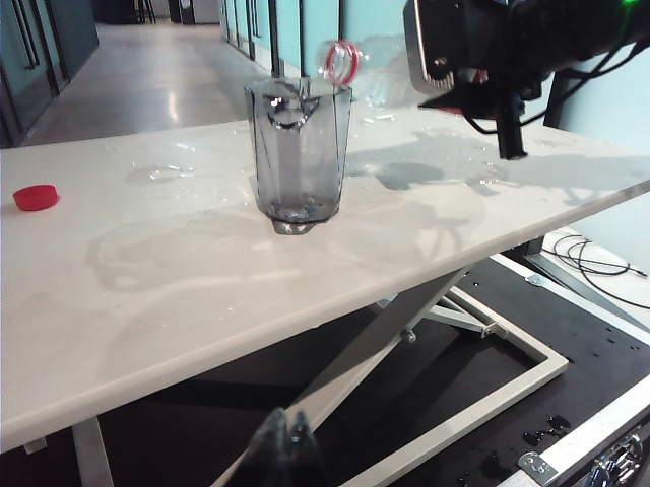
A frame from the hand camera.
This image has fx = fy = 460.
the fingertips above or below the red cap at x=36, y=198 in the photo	below
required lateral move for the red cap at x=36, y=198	left
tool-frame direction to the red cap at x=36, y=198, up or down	down
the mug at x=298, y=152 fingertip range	26 cm
